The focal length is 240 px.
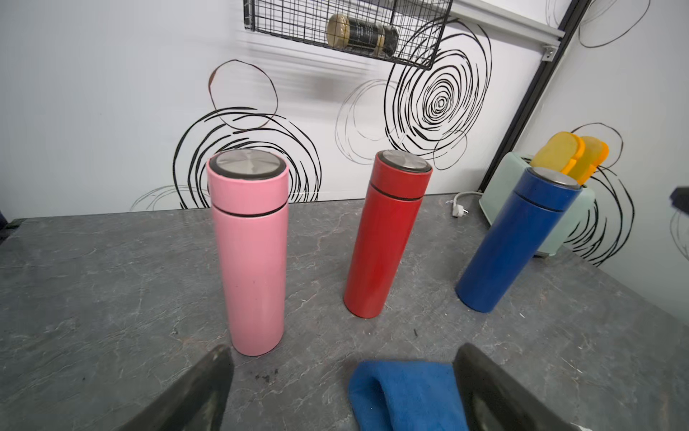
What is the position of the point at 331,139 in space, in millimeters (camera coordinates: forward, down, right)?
(575, -175, -26)

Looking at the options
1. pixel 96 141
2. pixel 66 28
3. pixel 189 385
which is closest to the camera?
pixel 189 385

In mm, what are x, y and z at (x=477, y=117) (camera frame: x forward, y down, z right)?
(702, -274, 395)

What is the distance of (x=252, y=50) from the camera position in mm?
428

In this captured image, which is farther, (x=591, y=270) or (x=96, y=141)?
(x=591, y=270)

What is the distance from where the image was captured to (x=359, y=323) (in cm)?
35.2

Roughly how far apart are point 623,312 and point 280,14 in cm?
81.1

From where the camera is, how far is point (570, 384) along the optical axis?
329mm

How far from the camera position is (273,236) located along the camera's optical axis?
0.21 metres

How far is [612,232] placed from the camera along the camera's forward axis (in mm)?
587

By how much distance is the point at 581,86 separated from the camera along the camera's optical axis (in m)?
0.62

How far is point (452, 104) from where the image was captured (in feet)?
2.12

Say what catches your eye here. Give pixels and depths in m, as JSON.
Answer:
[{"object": "red thermos", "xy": [384, 239], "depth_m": 0.283}, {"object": "pink thermos", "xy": [253, 261], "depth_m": 0.214}]

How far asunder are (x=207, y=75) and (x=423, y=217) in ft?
1.79

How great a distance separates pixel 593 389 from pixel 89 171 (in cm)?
85.9

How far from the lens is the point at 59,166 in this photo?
0.41 m

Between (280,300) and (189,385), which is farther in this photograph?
(280,300)

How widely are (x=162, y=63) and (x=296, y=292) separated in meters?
0.41
